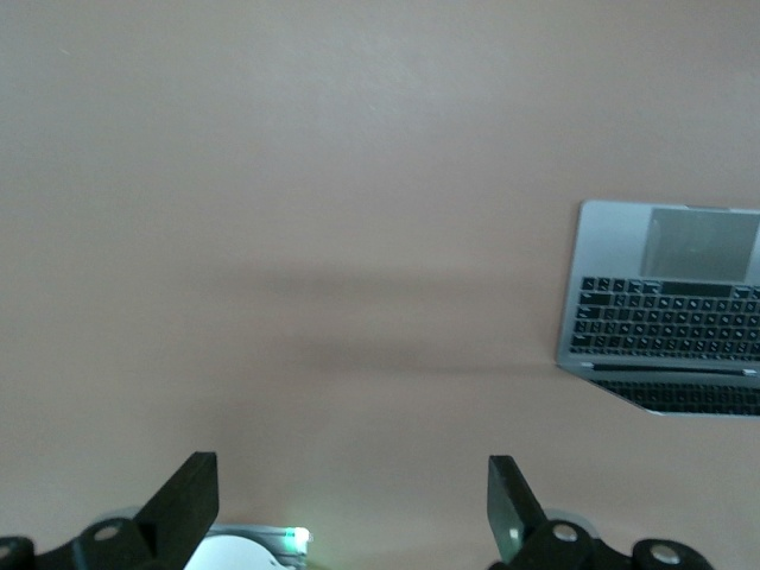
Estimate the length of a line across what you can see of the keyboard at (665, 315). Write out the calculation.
True span ≈ 10.0 cm
Endpoints: (664, 356), (667, 280)
Span in the image = √((667 − 664)² + (356 − 280)²) = 76 px
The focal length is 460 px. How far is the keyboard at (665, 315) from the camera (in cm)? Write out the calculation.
Depth = focal length × true span ÷ span in the image = 460 × 10.0 ÷ 76 = 60.5 cm
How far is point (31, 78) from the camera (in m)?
0.488
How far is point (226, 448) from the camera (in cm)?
61.1
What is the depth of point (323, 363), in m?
0.583
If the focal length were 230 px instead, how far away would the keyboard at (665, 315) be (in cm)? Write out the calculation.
Depth = focal length × true span ÷ span in the image = 230 × 10.0 ÷ 76 = 30.3 cm
